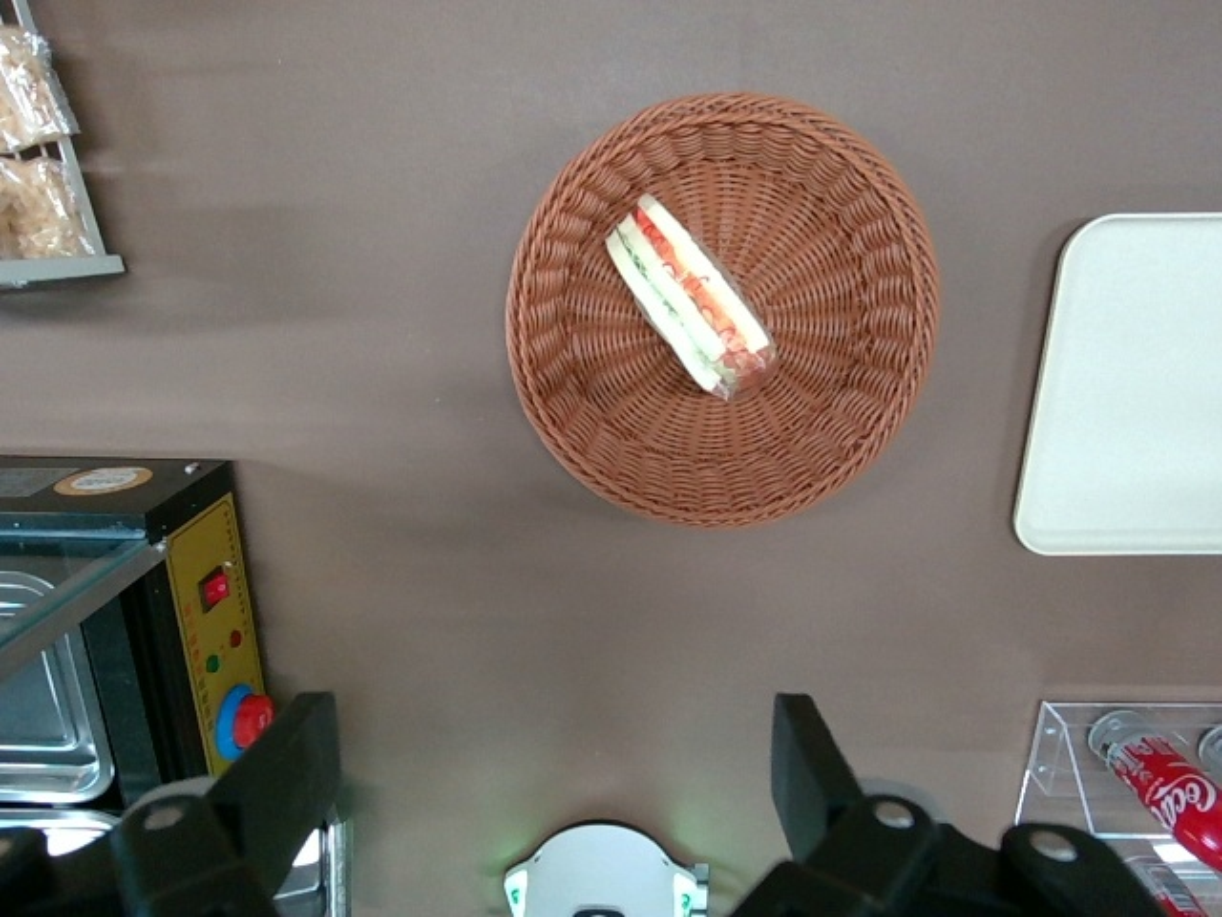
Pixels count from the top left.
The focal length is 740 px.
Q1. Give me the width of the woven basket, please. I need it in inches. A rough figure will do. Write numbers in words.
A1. Eleven inches.

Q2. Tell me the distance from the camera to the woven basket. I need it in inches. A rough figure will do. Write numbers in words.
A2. Twenty-one inches.

